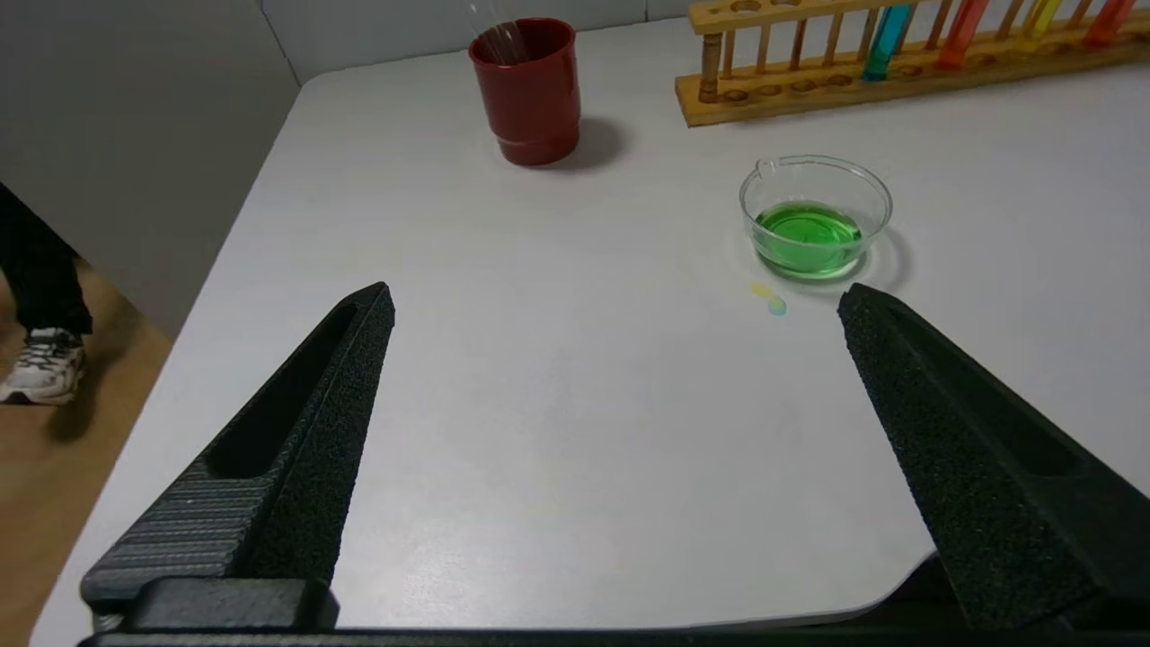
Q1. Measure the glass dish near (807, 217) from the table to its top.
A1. It's 4 centimetres tall.

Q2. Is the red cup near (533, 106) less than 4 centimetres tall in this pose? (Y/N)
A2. N

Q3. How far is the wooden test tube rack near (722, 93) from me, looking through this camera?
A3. The camera is 50 centimetres from the wooden test tube rack near (722, 93).

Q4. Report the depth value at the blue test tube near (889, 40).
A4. The blue test tube near (889, 40) sits about 46 centimetres away.

